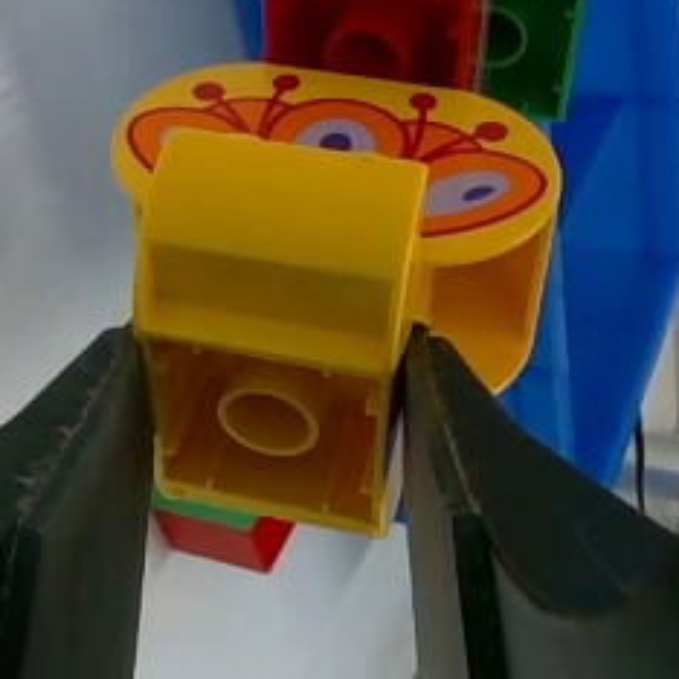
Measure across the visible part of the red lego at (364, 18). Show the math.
Physical span: about 3.3 cm
Endpoints: (265, 5), (478, 33)
Span in pixels = sqrt((478 - 265)^2 + (33 - 5)^2) = 215 px
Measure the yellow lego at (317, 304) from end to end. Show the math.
Physical span: about 6.5 cm
Endpoints: (289, 517), (348, 77)
Span in pixels = sqrt((348 - 289)^2 + (517 - 77)^2) = 444 px
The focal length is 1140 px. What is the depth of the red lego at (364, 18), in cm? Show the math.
Distance = focal length * physical span / span in pixels = 1140 * 3.3 / 215 = 17.5 cm
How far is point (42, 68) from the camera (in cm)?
25.1
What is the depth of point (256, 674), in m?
0.364
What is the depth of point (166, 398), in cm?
14.6
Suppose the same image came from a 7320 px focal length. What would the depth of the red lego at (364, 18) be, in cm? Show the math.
Distance = focal length * physical span / span in pixels = 7320 * 3.3 / 215 = 112.4 cm
